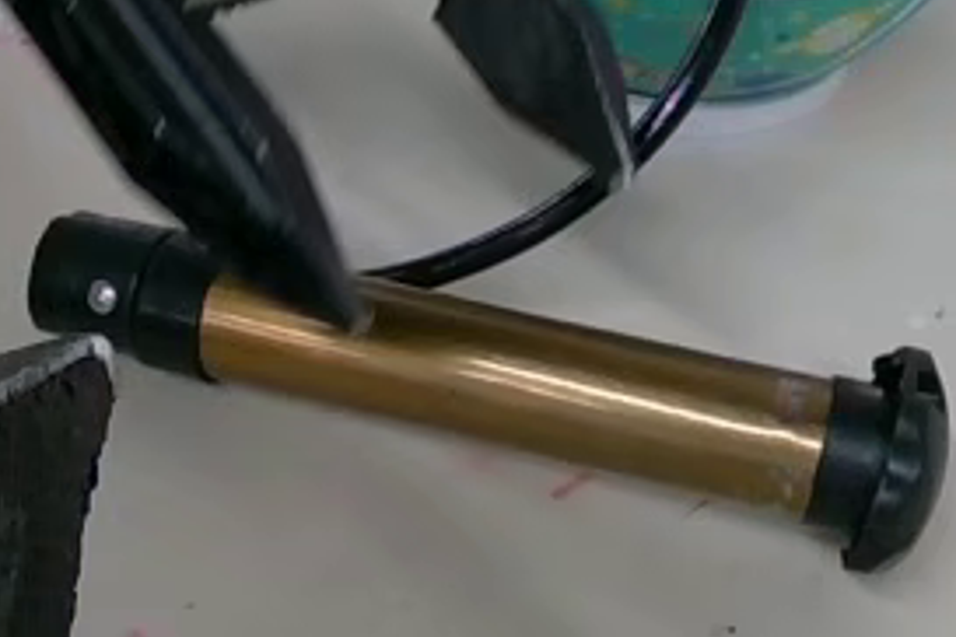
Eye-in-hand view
### Mirror this picture across its horizontal midline: is the black fitting now right or left of centre? Format: JSON
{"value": "right"}

### To find the black fitting in a copy of this photo rotated 180 degrees, should you look on the right or left? Format: JSON
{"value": "left"}

